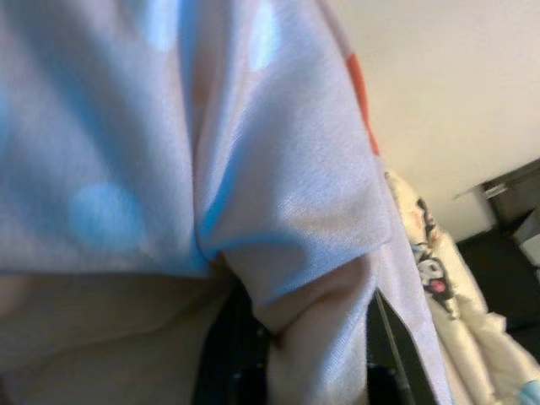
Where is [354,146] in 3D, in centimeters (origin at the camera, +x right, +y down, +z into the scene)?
(1.8, -1.2, 7.3)

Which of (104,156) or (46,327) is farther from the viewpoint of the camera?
(46,327)

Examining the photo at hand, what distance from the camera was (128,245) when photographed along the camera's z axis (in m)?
0.071

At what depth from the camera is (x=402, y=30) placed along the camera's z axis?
0.824 metres

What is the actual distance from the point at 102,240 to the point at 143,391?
0.120ft

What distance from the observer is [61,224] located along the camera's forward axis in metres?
0.066

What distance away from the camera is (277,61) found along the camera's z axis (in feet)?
0.227

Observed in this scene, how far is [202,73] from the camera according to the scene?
65 millimetres

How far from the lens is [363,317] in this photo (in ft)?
0.210

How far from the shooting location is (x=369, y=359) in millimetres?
63

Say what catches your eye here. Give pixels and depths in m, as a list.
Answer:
- cartoon-printed fabric (438,278): 0.947 m

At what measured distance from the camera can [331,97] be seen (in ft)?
0.234

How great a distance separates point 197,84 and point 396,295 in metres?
0.093

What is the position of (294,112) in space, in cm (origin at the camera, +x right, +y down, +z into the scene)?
(0.4, -1.8, 6.8)

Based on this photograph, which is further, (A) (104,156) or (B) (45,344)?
(B) (45,344)
